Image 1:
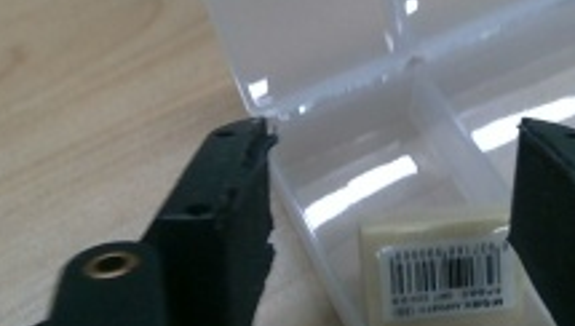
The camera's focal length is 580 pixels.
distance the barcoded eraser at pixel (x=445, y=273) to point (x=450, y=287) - 3 mm.
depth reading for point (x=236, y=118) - 158 mm.
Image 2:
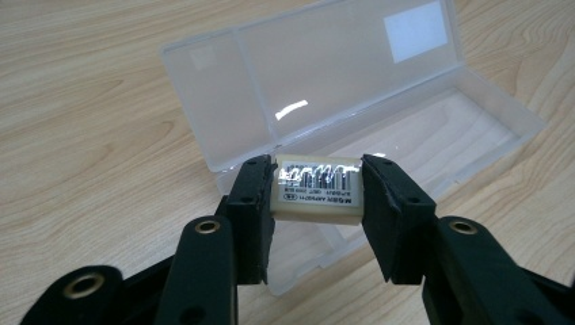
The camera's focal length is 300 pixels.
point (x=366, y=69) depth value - 202 mm.
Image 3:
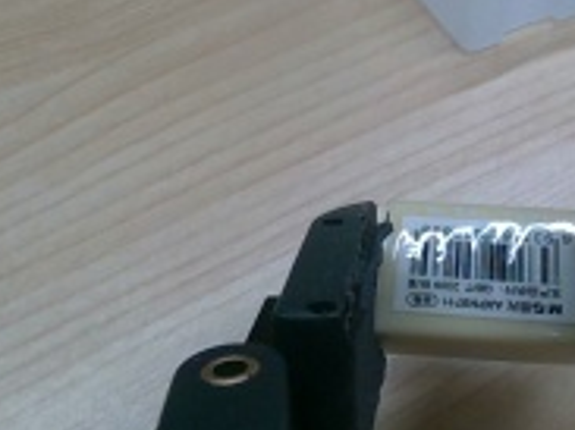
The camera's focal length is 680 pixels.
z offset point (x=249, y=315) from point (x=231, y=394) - 69 mm.
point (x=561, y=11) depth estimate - 172 mm.
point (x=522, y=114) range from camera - 159 mm.
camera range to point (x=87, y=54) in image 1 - 173 mm.
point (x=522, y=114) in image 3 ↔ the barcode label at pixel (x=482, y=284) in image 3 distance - 88 mm.
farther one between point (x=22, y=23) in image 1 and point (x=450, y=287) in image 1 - Point (x=22, y=23) in image 1.
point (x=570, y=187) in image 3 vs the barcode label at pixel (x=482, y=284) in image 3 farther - Point (x=570, y=187) in image 3.
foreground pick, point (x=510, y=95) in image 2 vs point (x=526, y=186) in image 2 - Point (x=526, y=186) in image 2.
